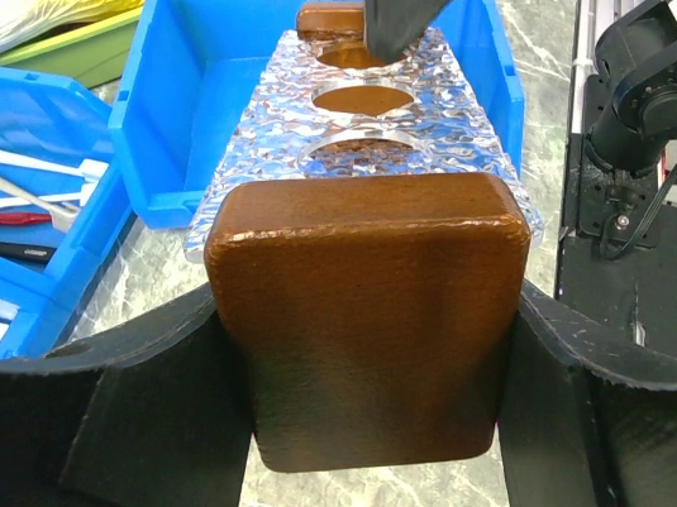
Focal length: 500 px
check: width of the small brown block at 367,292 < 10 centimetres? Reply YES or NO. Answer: YES
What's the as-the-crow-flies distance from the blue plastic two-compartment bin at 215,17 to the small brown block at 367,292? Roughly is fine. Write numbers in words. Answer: forty-nine centimetres
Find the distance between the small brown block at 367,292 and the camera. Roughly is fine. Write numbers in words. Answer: nine centimetres
